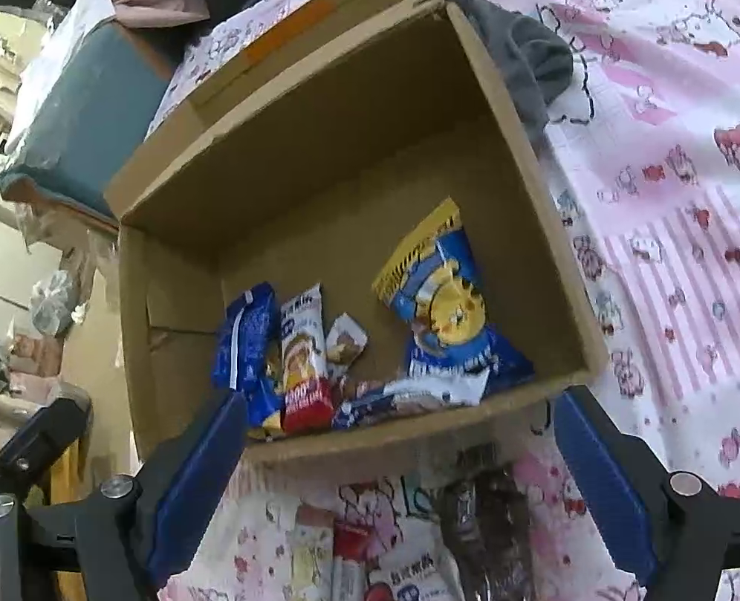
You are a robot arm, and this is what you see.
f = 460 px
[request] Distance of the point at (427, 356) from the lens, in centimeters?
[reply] approx. 24.3 cm
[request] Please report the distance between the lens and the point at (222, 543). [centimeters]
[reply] approx. 32.1 cm
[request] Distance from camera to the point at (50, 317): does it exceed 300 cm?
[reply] nope
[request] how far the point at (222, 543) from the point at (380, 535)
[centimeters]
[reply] approx. 15.0 cm
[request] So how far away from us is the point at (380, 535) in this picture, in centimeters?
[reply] approx. 25.8 cm
